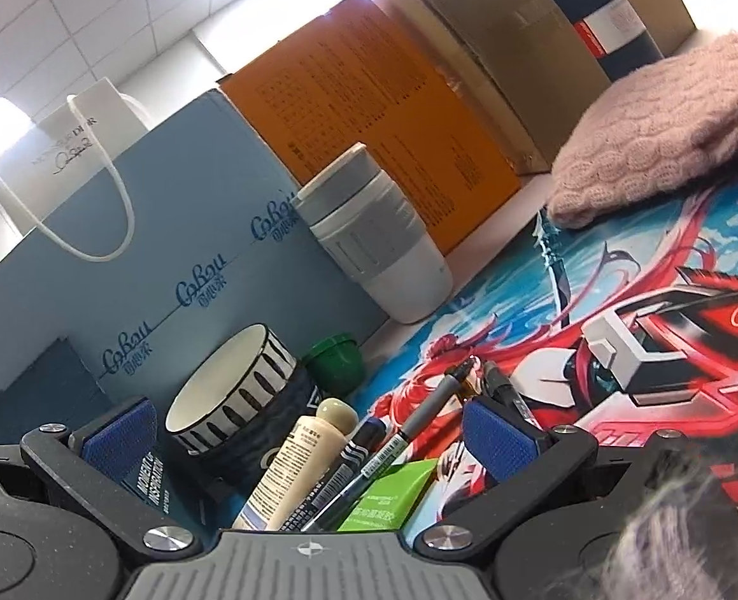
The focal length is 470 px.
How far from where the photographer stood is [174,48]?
3485 mm

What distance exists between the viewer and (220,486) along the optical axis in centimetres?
36.2

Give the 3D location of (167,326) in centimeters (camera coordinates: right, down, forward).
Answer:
(-16.7, 2.3, 37.2)

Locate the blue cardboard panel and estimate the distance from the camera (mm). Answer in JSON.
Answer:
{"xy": [223, 272], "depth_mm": 391}

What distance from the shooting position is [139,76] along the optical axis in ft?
11.22

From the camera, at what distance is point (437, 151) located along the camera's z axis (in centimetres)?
48.1

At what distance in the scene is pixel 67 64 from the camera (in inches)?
97.15

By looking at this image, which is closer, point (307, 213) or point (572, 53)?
point (307, 213)

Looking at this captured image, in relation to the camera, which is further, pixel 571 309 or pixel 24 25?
pixel 24 25

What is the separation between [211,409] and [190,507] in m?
0.08

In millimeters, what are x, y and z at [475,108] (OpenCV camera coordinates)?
(122, -208, 487)

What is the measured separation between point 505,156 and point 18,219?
50.5 centimetres

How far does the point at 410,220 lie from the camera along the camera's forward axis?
0.38 meters

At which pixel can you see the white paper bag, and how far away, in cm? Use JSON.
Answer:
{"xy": [83, 151], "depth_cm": 36.3}

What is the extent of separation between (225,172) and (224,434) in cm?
22.5

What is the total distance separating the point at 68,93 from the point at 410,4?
11.518 feet

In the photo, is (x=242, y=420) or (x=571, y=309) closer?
(x=571, y=309)

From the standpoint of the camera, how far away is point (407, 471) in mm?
231

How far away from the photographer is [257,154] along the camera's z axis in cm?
40.3
